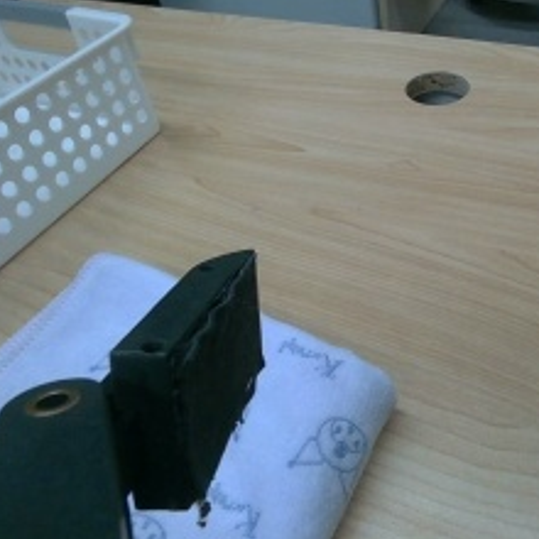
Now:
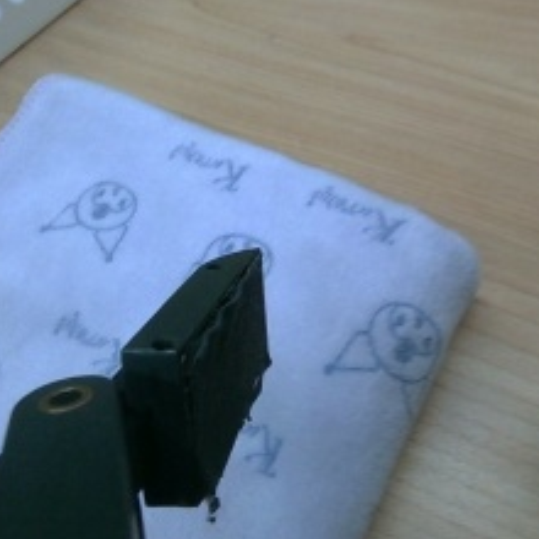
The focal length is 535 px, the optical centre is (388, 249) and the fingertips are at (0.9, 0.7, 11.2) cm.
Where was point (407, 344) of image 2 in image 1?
[343, 445]
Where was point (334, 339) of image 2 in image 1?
[294, 443]
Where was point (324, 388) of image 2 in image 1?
[288, 477]
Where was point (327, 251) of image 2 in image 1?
[291, 384]
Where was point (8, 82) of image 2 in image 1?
[52, 244]
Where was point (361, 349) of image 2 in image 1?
[312, 449]
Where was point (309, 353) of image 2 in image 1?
[277, 454]
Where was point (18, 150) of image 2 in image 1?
[74, 311]
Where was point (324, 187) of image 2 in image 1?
[290, 338]
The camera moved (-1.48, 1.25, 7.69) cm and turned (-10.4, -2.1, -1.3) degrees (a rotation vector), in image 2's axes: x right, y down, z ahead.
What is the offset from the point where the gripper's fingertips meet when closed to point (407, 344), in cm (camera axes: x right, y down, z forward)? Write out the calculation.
In image 1: (343, 445)
Lens distortion: small
Without the rotation = (343, 445) rotated by (10.4, 2.1, 1.3) degrees = (361, 340)
Shift in x = 361 - 407 = -46 px
Pixels from centre = 361 - 388 = -27 px
Depth = (focal length × move right - pixels from centre × move ahead) / shift = (535 × (-1.48) - (-27) × 7.69) / (-46) = (-791.8 - (-207.63)) / (-46) = -584.17 / (-46) = 12.7 cm
Right of the camera = (x - centre x) × depth / focal length = (407 - 388) × 12.7 / 535 = 0.5 cm
Down from the camera = (y - centre y) × depth / focal length = (344 - 249) × 12.7 / 535 = 2.3 cm
Offset = (right, down, depth) - fingertips = (0.5, 2.3, 12.7) - (0.9, 0.7, 11.2) = (-0.4, 1.6, 1.5) cm
Between the fingers? no
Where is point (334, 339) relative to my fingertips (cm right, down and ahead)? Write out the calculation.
In image 1: (294, 443)
Lens distortion: small
Without the rotation = (294, 443) rotated by (10.4, 2.1, 1.3) degrees = (315, 336)
Shift in x = 315 - 334 = -19 px
Pixels from centre = 315 - 388 = -73 px
Depth = (focal length × move right - pixels from centre × move ahead) / shift = (535 × (-1.48) - (-73) × 7.69) / (-19) = (-791.8 - (-561.37)) / (-19) = -230.43 / (-19) = 12.1 cm
Right of the camera = (x - centre x) × depth / focal length = (334 - 388) × 12.1 / 535 = -1.2 cm
Down from the camera = (y - centre y) × depth / focal length = (339 - 249) × 12.1 / 535 = 2.0 cm
Offset = (right, down, depth) - fingertips = (-1.2, 2.0, 12.1) - (0.9, 0.7, 11.2) = (-2.1, 1.3, 0.9) cm
Between the fingers? maybe
